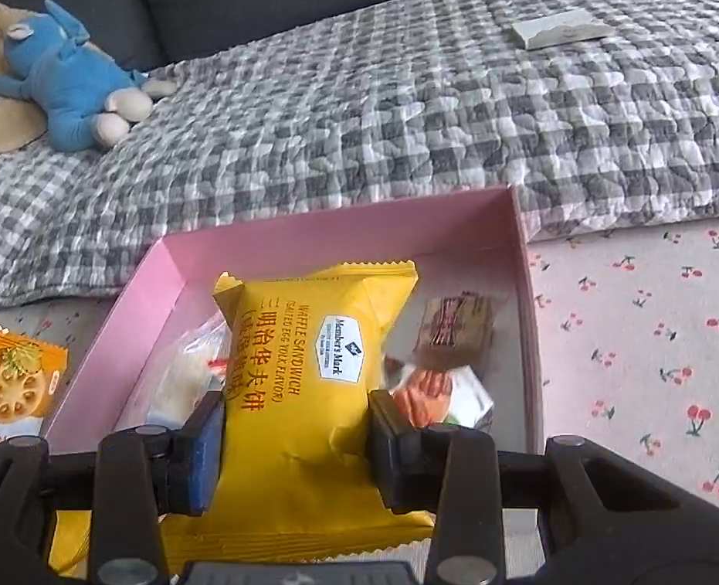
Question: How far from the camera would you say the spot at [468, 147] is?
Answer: Roughly 373mm from the viewpoint.

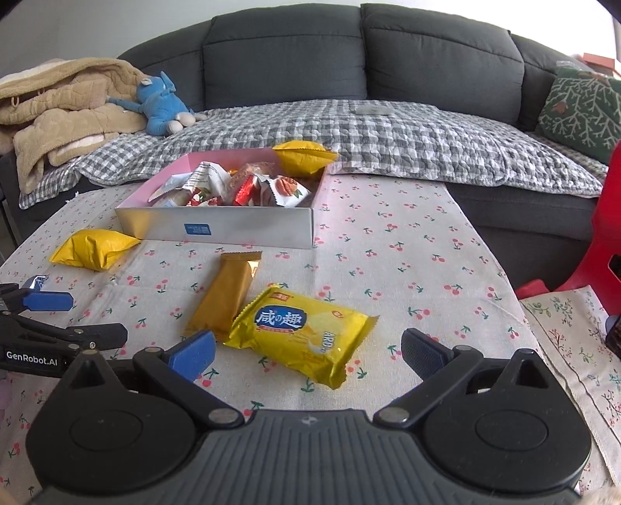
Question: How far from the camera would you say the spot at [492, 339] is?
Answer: Roughly 183mm from the viewpoint.

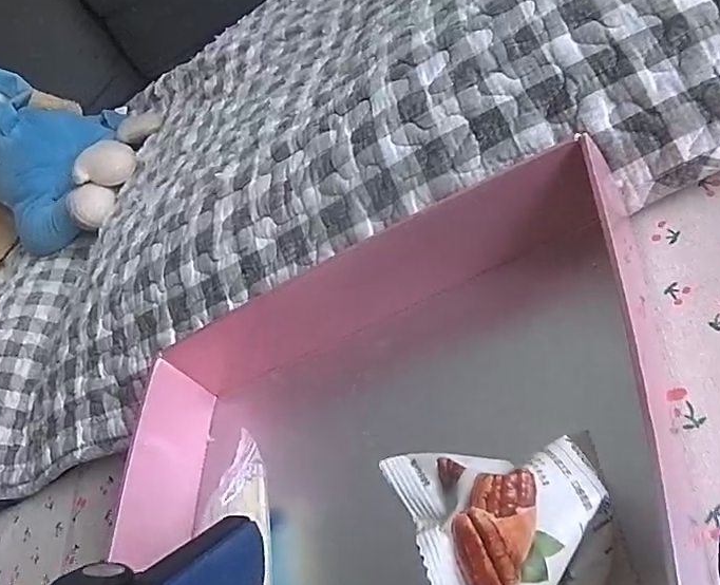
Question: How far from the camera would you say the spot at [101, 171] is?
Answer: Roughly 700mm from the viewpoint.

